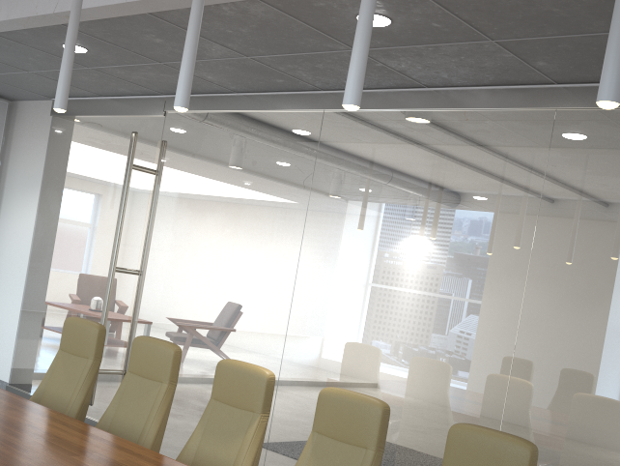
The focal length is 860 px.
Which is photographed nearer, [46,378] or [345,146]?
[46,378]

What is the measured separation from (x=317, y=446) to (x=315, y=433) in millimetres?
72

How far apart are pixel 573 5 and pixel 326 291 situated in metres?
3.15

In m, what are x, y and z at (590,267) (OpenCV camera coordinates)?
(1.78, 0.22, 5.58)

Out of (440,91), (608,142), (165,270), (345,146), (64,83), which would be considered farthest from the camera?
(165,270)

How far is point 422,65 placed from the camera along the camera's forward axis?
5.93 metres

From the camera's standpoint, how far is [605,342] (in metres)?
5.45

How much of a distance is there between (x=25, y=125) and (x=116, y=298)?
288cm

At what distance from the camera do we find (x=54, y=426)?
4667 millimetres

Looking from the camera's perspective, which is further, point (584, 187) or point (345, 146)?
point (345, 146)

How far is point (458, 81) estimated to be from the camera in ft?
20.4

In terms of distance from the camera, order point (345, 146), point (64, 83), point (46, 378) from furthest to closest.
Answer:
point (345, 146) → point (46, 378) → point (64, 83)

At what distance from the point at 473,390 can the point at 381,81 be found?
2.37 m

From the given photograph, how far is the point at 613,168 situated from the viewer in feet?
18.4

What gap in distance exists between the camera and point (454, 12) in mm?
4778

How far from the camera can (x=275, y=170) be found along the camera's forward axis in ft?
24.3

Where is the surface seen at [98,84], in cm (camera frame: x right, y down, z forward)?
(-209, -146, 845)

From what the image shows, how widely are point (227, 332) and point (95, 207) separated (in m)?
2.42

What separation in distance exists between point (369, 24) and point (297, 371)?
13.3 ft

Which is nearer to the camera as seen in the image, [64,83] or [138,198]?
[64,83]

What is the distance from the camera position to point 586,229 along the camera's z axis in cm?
564

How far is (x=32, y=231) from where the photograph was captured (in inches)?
383

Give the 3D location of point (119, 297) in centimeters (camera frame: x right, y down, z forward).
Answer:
(-192, 65, 851)
